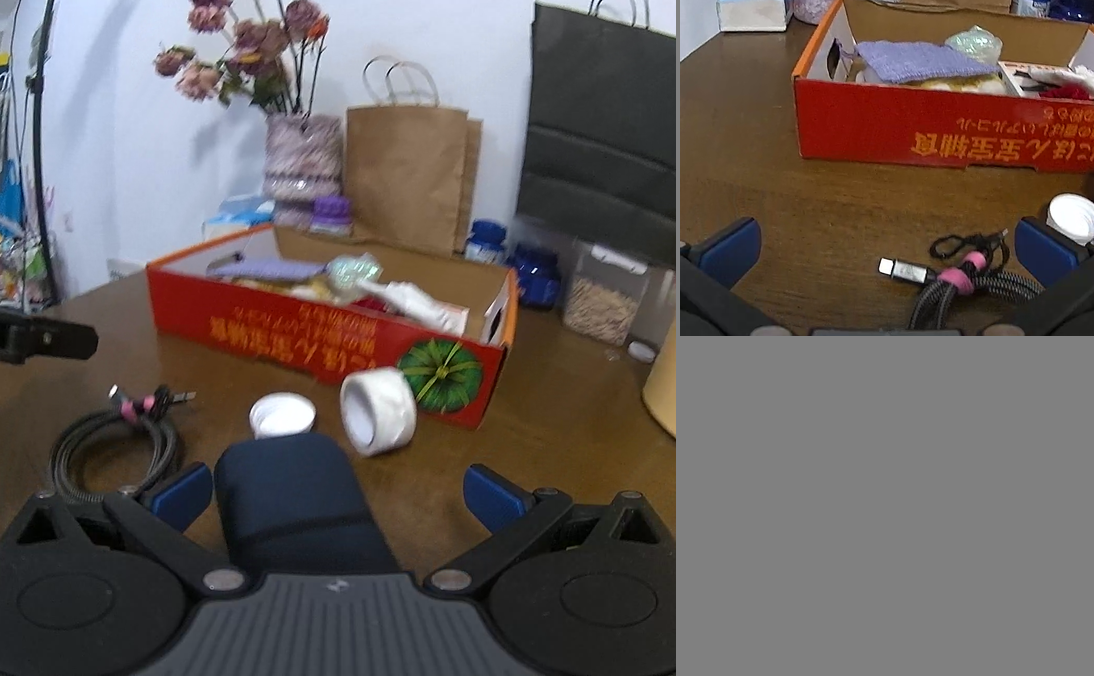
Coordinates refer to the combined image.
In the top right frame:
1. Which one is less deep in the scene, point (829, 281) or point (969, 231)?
Point (829, 281), by the look of it.
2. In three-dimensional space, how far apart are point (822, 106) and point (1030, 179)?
Close to 17.1 centimetres.
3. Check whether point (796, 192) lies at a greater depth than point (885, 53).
No
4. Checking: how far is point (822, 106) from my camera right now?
About 27.7 centimetres from the camera.
